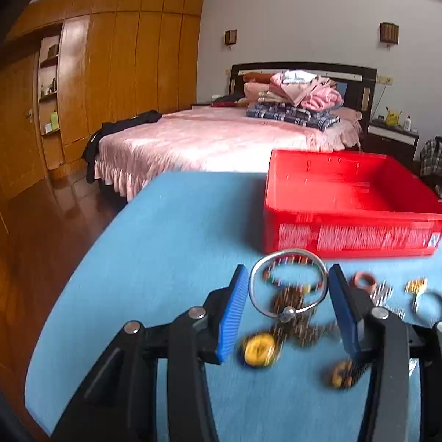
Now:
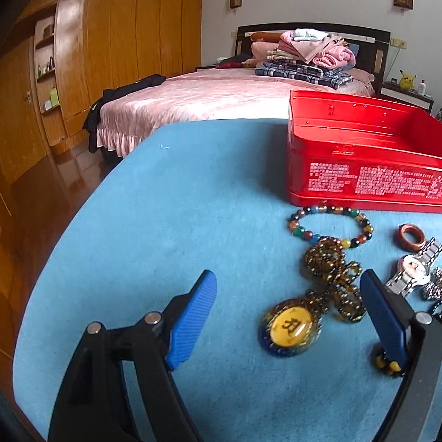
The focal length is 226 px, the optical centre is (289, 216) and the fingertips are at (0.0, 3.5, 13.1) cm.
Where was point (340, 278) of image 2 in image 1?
[299, 317]
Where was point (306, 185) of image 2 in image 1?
[276, 244]
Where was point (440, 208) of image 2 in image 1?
[399, 252]
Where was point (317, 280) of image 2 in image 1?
[281, 318]
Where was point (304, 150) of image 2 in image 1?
[274, 217]
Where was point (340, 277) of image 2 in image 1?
[299, 316]
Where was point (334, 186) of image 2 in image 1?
[299, 243]
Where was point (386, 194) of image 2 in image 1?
[344, 247]
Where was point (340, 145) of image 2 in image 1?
[302, 213]
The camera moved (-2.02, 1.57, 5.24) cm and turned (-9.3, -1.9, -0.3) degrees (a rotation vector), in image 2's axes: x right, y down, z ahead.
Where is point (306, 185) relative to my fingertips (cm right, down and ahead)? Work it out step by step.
In image 1: (276, 244)
Lens distortion: small
Without the rotation = (276, 244) rotated by (9.3, 1.9, 0.3) degrees = (284, 207)
Shift in x = 284 - 306 = -22 px
Pixels from centre = 284 - 289 = -5 px
Depth = (focal length · move right - pixels from centre · move ahead) / shift = (226 · (-2.02) - (-5) · 5.24) / (-22) = (-456.52 - (-26.2)) / (-22) = -430.32 / (-22) = 19.6 cm
Right of the camera = (x - centre x) · depth / focal length = (306 - 289) · 19.6 / 226 = 1.5 cm
Down from the camera = (y - centre y) · depth / focal length = (185 - 216) · 19.6 / 226 = -2.7 cm
Offset = (right, down, depth) - fingertips = (1.5, -2.7, 19.6) - (0.0, 3.5, 13.1) = (1.5, -6.2, 6.5) cm
Between the fingers? no
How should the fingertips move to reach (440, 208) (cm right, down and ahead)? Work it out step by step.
In image 1: (399, 252)
Lens distortion: too large to triangulate
Depth by eye ≈ 21.1 cm
Right of the camera ≈ 16.9 cm
Down from the camera ≈ -1.0 cm
Offset = (right, down, depth) - fingertips = (16.9, -1.0, 21.1) - (0.0, 3.5, 13.1) = (16.9, -4.5, 8.0) cm
Between the fingers? no
